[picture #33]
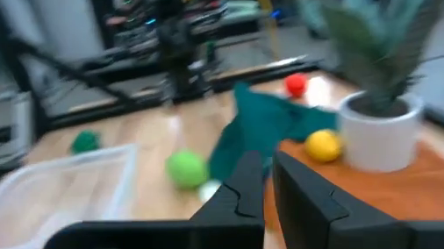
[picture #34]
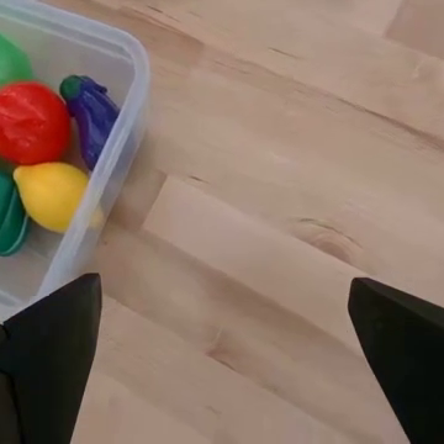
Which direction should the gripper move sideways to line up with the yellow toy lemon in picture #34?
left
